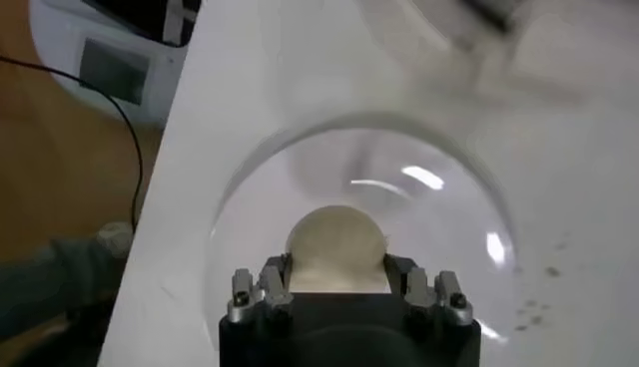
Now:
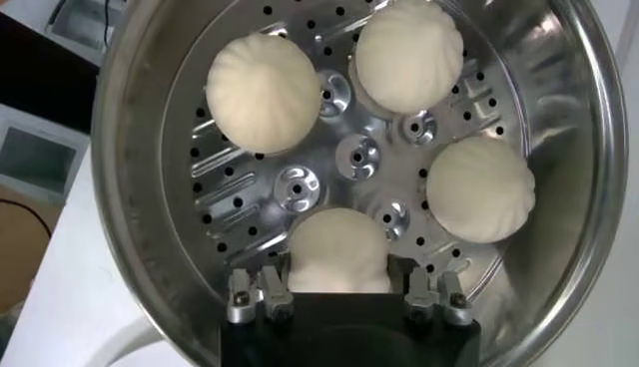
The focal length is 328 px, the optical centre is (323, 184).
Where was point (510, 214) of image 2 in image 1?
out of view
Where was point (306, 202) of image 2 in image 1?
out of view
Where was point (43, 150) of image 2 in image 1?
[119, 62]
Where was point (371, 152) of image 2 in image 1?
out of view
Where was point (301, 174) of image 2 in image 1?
out of view
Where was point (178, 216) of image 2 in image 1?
out of view
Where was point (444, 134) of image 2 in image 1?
out of view
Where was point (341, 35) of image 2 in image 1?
out of view
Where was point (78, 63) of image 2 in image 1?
out of view
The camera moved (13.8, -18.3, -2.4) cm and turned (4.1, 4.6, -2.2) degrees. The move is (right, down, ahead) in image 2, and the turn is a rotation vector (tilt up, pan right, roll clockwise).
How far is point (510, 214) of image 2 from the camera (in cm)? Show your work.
Same point in image 1: out of view, so can't triangulate
Depth ≈ 21.8 cm
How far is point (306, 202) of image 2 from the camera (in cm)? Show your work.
Same point in image 1: out of view, so can't triangulate
Depth ≈ 24.2 cm
